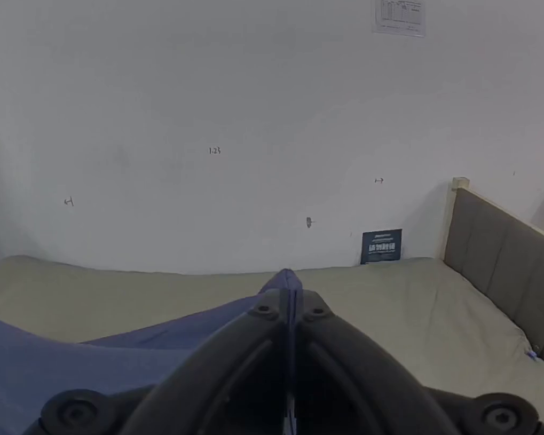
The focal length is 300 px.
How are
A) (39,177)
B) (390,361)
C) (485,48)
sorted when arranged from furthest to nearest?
(39,177) → (485,48) → (390,361)

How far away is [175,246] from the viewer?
1.16 meters

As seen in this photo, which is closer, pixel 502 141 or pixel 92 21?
pixel 92 21

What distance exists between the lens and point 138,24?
840mm

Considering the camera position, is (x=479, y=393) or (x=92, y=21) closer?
(x=479, y=393)

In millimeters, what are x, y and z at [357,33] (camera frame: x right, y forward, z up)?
(292, 883, 629)

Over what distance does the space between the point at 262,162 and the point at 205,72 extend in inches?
14.58

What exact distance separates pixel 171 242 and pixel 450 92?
48.93 inches

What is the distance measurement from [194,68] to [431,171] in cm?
97.9

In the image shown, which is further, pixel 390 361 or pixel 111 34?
pixel 111 34

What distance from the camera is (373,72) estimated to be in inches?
37.01

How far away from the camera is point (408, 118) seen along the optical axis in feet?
3.31

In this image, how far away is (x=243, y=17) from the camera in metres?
0.85

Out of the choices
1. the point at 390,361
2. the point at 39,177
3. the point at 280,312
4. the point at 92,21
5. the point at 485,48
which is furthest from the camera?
the point at 39,177

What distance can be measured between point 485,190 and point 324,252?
792mm

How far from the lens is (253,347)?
8.1cm

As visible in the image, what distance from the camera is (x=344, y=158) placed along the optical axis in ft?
3.47

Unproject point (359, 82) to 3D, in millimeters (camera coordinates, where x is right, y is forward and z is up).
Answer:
(303, 954, 464)

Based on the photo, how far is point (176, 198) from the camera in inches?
42.69

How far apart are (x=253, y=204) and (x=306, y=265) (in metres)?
0.33

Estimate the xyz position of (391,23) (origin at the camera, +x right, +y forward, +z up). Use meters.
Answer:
(0.425, 0.867, 0.681)

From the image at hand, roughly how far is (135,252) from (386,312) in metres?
0.95

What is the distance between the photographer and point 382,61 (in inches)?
36.37
